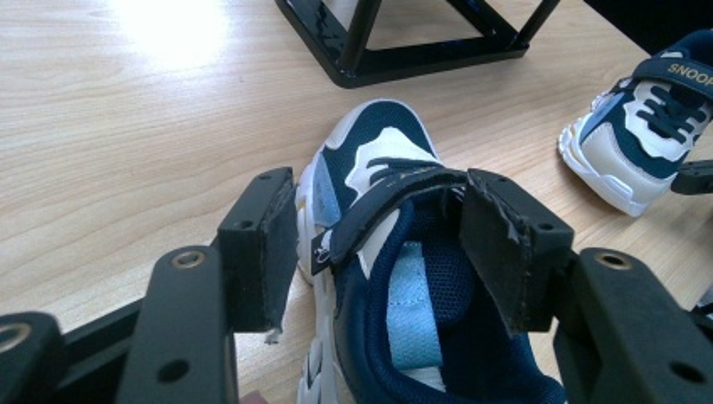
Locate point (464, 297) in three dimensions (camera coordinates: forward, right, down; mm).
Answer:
(155, 46, 40)

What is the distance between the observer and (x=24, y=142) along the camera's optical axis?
198mm

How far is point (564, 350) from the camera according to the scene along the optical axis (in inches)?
2.89

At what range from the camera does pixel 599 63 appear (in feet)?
1.595

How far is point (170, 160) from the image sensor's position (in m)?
0.219

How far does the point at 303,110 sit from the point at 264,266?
212 millimetres

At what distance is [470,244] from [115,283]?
165 mm

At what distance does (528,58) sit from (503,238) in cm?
42.4

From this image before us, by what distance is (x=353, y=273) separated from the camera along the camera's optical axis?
0.129 m

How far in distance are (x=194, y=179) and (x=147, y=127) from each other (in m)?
0.048

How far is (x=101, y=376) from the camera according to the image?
2.39 inches

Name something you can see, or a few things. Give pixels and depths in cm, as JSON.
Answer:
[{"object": "black rack", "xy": [404, 51], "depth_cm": 33.8}]

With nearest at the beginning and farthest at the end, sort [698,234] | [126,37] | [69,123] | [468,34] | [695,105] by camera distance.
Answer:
[69,123], [126,37], [695,105], [698,234], [468,34]

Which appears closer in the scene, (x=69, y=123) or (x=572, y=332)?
(x=572, y=332)

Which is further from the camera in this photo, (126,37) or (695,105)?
(695,105)

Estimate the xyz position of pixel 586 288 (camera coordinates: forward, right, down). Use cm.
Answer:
(6.8, 4.3, 1.6)

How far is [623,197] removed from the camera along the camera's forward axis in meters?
0.296

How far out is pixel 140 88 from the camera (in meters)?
0.241
